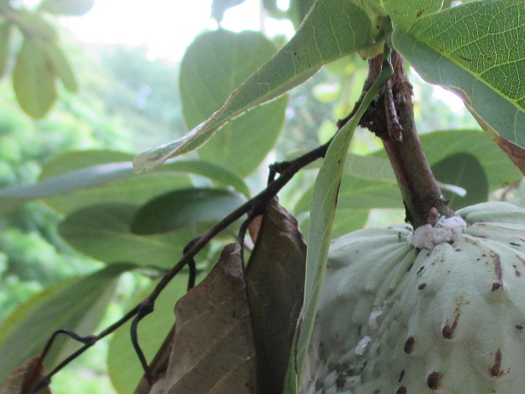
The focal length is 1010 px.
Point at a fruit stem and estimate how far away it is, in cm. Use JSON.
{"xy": [404, 146], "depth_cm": 28.0}
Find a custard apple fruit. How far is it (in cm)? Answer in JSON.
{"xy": [451, 390], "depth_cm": 25.8}
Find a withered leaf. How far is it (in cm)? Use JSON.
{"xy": [274, 310], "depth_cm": 28.6}
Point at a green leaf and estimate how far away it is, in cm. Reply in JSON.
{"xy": [303, 338], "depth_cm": 24.1}
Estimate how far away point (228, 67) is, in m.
0.394
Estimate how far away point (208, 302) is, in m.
0.280
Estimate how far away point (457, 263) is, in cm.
27.4
